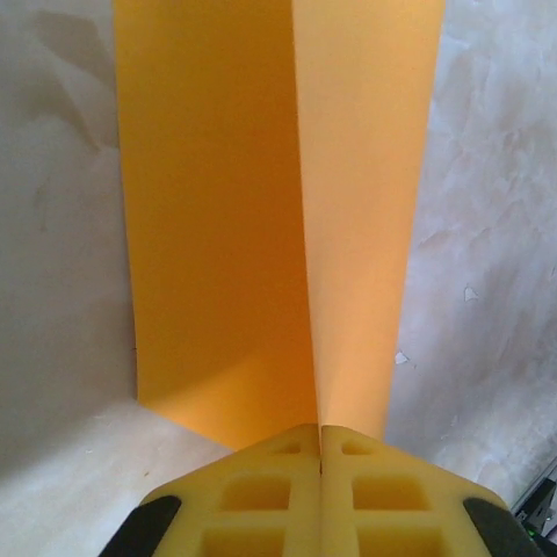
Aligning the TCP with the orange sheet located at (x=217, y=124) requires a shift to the left.
